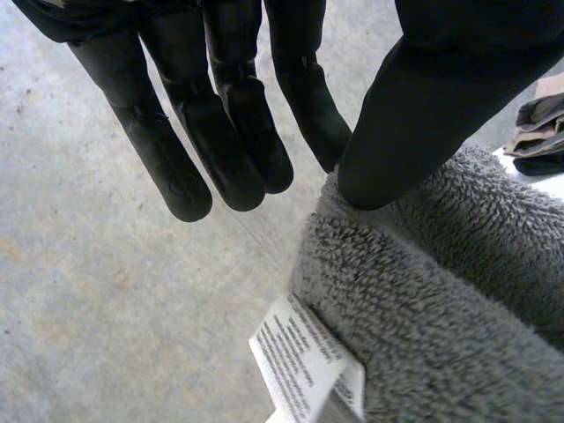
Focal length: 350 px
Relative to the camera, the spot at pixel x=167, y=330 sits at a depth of 672mm.
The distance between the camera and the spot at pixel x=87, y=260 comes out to 650mm.
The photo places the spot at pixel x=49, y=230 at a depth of 639mm.
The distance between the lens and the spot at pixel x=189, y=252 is 702mm.
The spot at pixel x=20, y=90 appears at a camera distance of 658mm.
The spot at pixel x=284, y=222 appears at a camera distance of 766mm.
